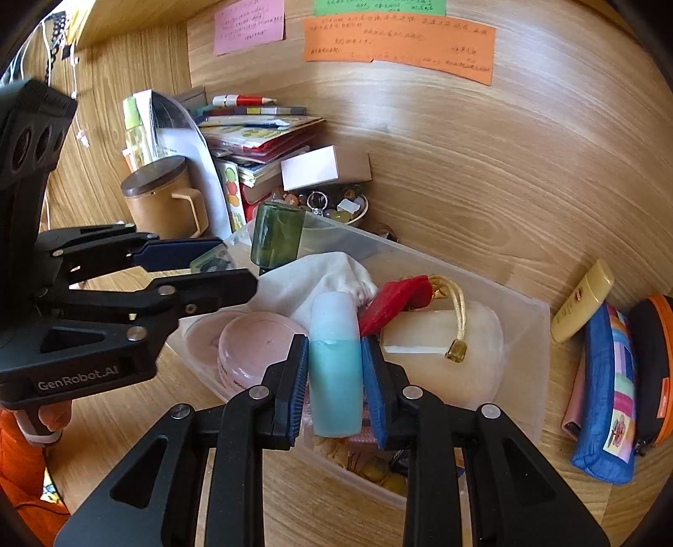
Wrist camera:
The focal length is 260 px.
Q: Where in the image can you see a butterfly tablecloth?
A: I don't see any butterfly tablecloth in this image.
